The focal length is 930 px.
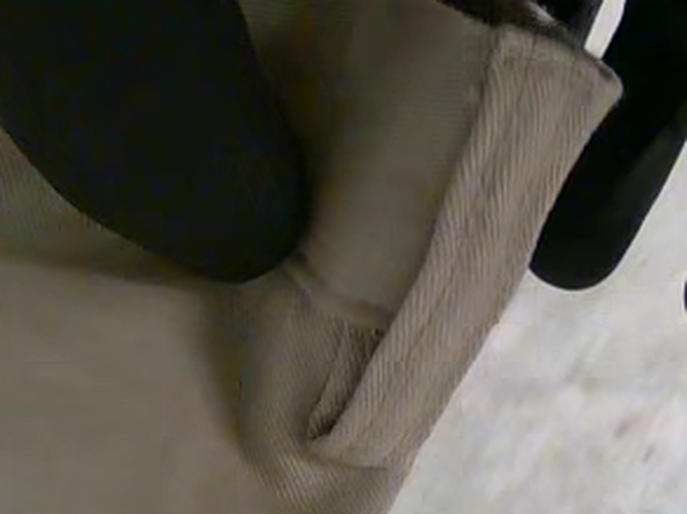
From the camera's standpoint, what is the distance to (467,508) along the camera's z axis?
1.733 feet

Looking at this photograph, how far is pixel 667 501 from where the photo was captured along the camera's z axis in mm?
517

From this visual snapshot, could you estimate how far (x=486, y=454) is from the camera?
54.5 centimetres

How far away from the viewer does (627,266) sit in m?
0.609

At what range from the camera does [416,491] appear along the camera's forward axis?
0.538 metres

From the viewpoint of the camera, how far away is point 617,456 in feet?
1.757
